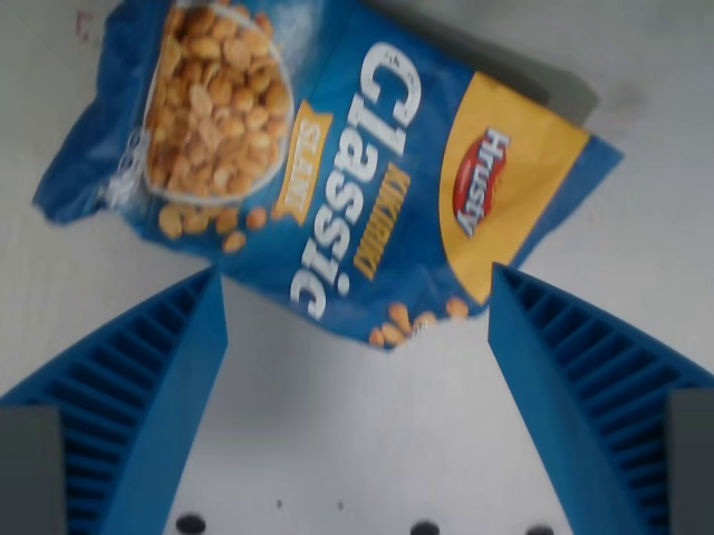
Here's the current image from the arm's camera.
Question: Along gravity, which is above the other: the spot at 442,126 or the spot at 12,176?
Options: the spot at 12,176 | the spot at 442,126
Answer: the spot at 442,126

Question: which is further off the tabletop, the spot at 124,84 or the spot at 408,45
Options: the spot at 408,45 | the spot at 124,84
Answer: the spot at 124,84

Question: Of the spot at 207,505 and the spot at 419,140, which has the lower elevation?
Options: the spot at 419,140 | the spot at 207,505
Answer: the spot at 207,505

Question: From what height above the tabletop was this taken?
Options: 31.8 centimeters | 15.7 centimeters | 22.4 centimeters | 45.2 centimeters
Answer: 31.8 centimeters

